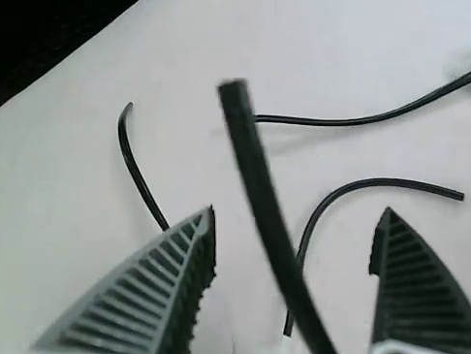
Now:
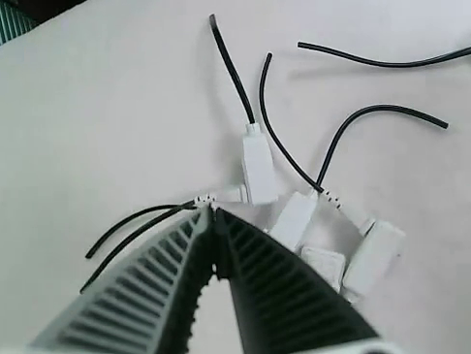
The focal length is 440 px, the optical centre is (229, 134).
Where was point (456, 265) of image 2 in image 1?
out of view
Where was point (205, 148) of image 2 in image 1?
hidden
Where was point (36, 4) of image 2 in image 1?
hidden
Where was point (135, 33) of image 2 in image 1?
[51, 140]
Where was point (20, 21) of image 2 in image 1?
hidden
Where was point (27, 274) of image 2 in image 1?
out of view
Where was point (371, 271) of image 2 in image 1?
out of view
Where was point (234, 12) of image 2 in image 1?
[158, 91]
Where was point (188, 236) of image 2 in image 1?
on the gripper
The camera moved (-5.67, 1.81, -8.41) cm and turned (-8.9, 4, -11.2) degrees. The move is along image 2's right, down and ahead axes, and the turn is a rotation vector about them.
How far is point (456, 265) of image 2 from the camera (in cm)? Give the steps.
Same point in image 1: out of view, so can't triangulate
Depth ~ 27.4 cm
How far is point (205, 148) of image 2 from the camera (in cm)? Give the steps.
Same point in image 1: hidden, so can't triangulate
Depth ~ 32.7 cm
